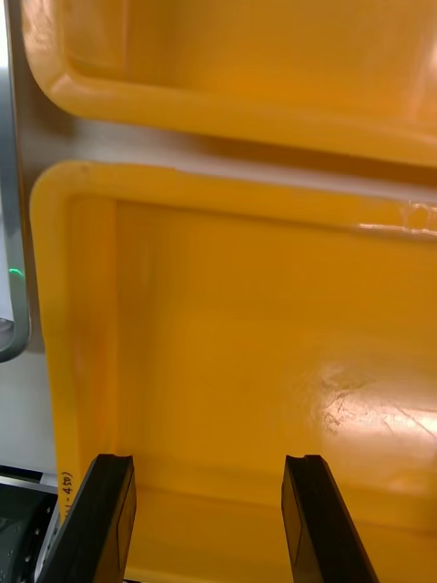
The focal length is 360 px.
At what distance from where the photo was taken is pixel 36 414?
0.309 m

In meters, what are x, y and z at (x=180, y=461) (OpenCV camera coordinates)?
(-0.026, 0.148, 0.311)

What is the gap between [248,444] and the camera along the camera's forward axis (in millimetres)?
296

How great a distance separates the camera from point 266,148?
0.687 feet

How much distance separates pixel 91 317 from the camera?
217 millimetres

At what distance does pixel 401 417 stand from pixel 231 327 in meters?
0.151

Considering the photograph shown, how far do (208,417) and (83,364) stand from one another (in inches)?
4.74

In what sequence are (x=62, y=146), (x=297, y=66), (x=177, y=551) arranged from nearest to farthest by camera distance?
(x=297, y=66) < (x=62, y=146) < (x=177, y=551)

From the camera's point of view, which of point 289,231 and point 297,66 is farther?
point 289,231

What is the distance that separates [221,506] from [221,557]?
0.041 m

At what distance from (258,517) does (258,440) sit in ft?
0.256

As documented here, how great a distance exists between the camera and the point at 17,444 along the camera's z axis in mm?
325

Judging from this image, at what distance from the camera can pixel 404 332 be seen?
24.5 centimetres

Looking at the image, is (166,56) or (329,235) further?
(329,235)

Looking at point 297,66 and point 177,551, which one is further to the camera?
point 177,551

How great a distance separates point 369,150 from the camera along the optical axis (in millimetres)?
142

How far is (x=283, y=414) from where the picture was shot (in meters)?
0.282

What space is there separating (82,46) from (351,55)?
134 millimetres

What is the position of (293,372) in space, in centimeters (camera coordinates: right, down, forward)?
(6.1, 6.0, 26.5)

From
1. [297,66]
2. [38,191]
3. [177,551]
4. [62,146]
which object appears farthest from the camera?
[177,551]

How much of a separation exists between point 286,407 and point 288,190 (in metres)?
0.185

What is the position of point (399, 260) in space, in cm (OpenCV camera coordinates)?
(11.9, -1.9, 22.7)

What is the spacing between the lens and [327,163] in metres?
0.209
